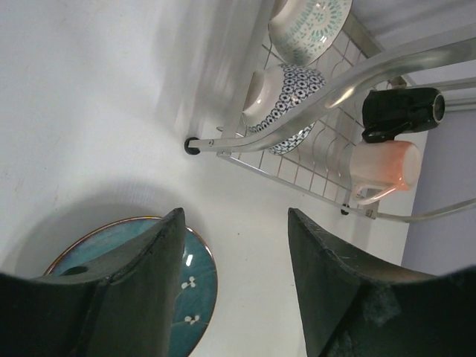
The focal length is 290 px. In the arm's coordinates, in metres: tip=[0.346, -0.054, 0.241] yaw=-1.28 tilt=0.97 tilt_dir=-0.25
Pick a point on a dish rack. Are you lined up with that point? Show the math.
Dish rack: pixel (354, 67)
Going straight down, the gripper lands at: (118, 182)
Offset right in the picture ≈ 0.102 m
Offset up in the picture ≈ 0.092 m
Picture right, in the arm's axes = (cos(yaw), sin(yaw)) = (cos(-1.28), sin(-1.28)) = (0.287, -0.958)
Picture up, in the arm's axes = (-sin(yaw), cos(yaw)) = (0.958, 0.287)
Move = offset right × picture right + offset up × picture up = 0.102 × (0.287, -0.958) + 0.092 × (0.958, 0.287) = (0.117, -0.071) m
Goal = tip + move = (0.346, -0.054) + (0.117, -0.071) = (0.463, -0.125) m
Distance to move = √(0.117² + (-0.071)²) = 0.137 m
Lined up (within 0.02 m)? 0.137 ≥ 0.02, so no
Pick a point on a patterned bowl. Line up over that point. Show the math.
Patterned bowl: pixel (305, 26)
Going straight down, the gripper lands at: (118, 182)
Offset right in the picture ≈ 0.178 m
Offset up in the picture ≈ 0.176 m
Picture right, in the arm's axes = (cos(yaw), sin(yaw)) = (cos(-1.28), sin(-1.28)) = (0.287, -0.958)
Picture up, in the arm's axes = (-sin(yaw), cos(yaw)) = (0.958, 0.287)
Move = offset right × picture right + offset up × picture up = 0.178 × (0.287, -0.958) + 0.176 × (0.958, 0.287) = (0.220, -0.120) m
Goal = tip + move = (0.346, -0.054) + (0.220, -0.120) = (0.566, -0.174) m
Distance to move = √(0.220² + (-0.120)²) = 0.251 m
Already lined up (within 0.02 m)? 0.251 ≥ 0.02, so no
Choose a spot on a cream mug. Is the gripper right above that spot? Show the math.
Cream mug: pixel (387, 166)
Going straight down, the gripper lands at: (118, 182)
Offset right in the picture ≈ 0.388 m
Offset up in the picture ≈ 0.009 m
Picture right, in the arm's axes = (cos(yaw), sin(yaw)) = (cos(-1.28), sin(-1.28)) = (0.287, -0.958)
Picture up, in the arm's axes = (-sin(yaw), cos(yaw)) = (0.958, 0.287)
Move = offset right × picture right + offset up × picture up = 0.388 × (0.287, -0.958) + 0.009 × (0.958, 0.287) = (0.120, -0.369) m
Goal = tip + move = (0.346, -0.054) + (0.120, -0.369) = (0.466, -0.423) m
Distance to move = √(0.120² + (-0.369)²) = 0.388 m
Lined up (within 0.02 m)? 0.388 ≥ 0.02, so no
